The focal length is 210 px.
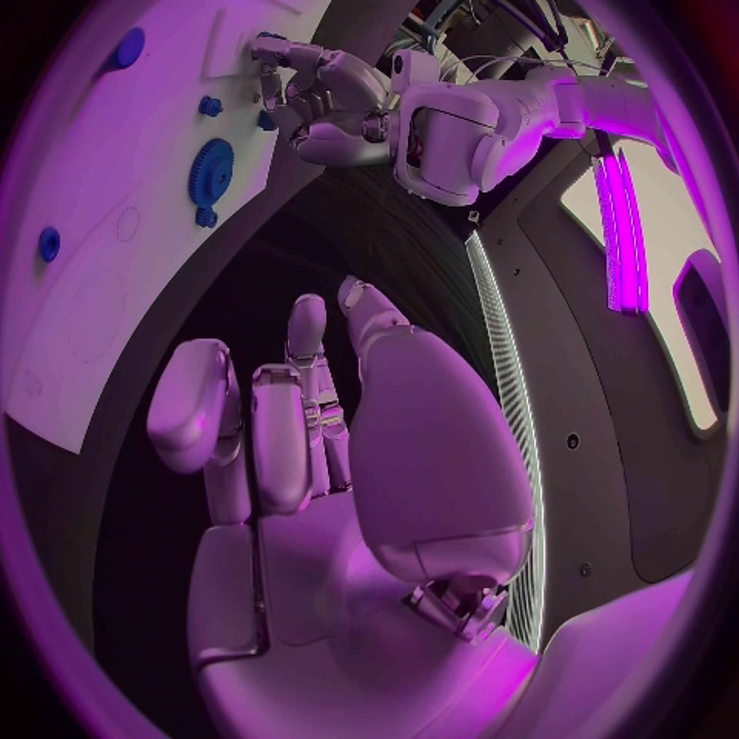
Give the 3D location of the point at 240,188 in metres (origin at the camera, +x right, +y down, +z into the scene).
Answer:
(-0.165, -0.194, 0.208)

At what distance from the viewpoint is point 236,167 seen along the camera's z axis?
0.175 metres

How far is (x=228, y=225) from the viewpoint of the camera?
242 millimetres

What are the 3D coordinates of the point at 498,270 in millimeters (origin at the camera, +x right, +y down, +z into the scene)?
(1093, -646, 1408)

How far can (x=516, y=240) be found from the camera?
4.431 ft

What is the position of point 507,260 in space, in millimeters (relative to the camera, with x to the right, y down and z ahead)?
(1167, -706, 1361)

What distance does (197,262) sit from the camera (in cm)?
20.7

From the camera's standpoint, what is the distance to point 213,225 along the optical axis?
17.0 centimetres

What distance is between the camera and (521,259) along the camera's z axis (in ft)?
4.112

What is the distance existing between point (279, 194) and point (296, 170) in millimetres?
68

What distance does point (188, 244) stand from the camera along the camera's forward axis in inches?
6.43

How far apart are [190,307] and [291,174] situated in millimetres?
308

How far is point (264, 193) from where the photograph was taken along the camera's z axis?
0.292 metres

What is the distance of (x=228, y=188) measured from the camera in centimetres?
18.5
